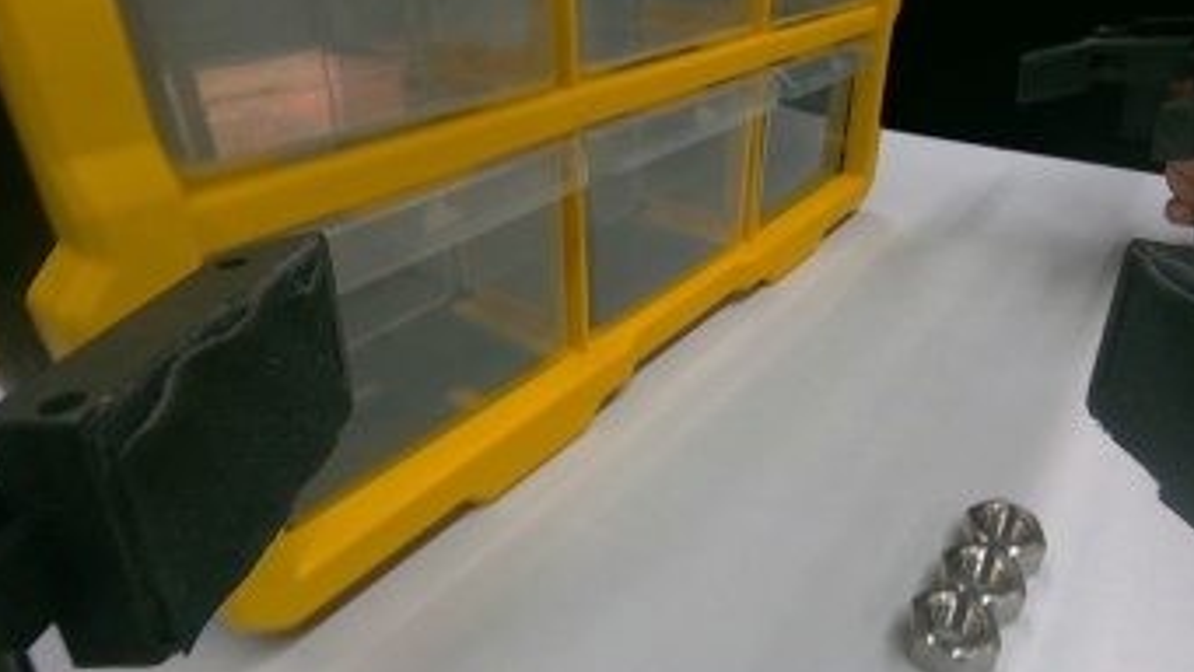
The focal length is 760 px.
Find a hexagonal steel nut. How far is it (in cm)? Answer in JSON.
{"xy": [950, 624], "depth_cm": 19.5}
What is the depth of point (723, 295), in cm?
34.1
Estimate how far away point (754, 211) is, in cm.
35.6
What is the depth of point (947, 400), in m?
0.296
